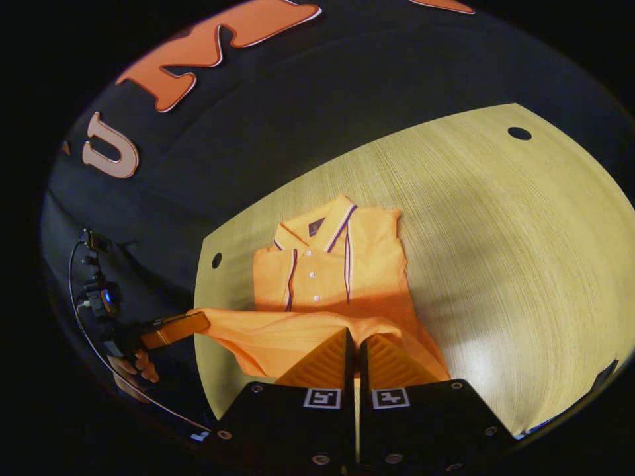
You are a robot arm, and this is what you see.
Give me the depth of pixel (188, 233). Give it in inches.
Approx. 24.8 inches
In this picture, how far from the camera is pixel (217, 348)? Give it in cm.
Approx. 38.2 centimeters
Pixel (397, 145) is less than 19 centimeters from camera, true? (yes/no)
No
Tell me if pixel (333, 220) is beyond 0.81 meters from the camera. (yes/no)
No
